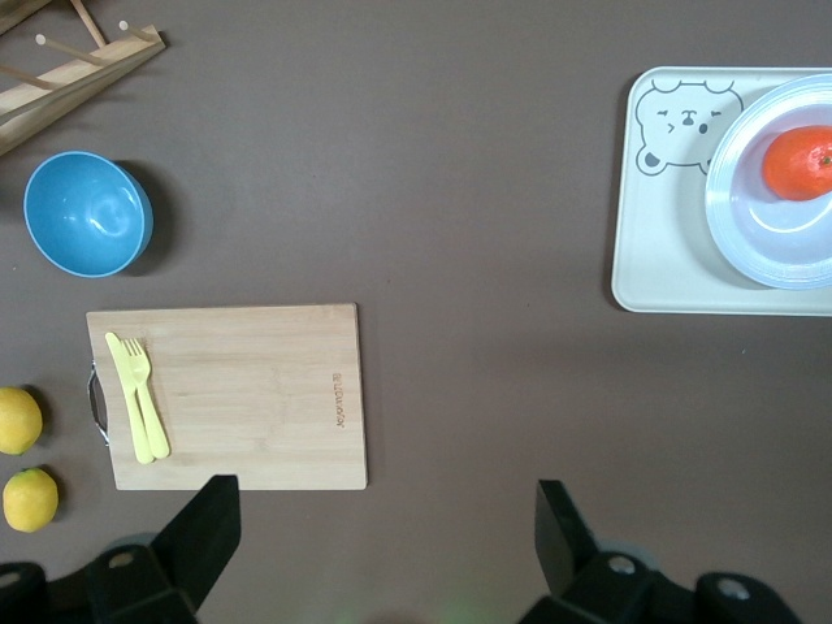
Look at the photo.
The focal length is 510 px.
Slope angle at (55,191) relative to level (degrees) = 52
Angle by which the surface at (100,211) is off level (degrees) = 9
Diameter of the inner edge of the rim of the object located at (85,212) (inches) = 4.9
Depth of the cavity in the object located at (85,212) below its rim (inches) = 1.6
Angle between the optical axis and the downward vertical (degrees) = 11
